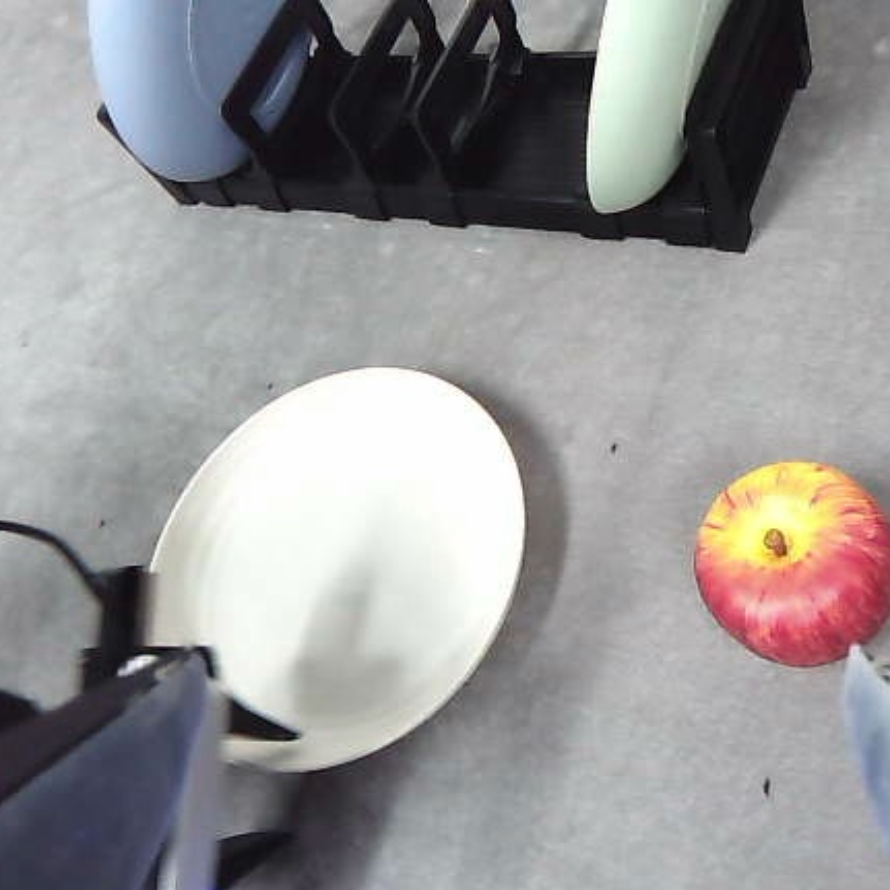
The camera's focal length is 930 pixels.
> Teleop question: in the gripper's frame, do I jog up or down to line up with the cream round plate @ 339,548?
It's down in the gripper's frame.
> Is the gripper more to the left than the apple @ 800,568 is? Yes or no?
yes
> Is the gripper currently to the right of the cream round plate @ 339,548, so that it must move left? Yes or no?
yes
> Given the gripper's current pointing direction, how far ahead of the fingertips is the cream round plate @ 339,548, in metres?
Something like 0.309 metres.
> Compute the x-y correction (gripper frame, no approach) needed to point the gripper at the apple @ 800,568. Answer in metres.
You'd move 0.087 metres right and 0.067 metres down.
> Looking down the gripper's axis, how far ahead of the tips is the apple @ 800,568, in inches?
The apple @ 800,568: 6.7 inches.
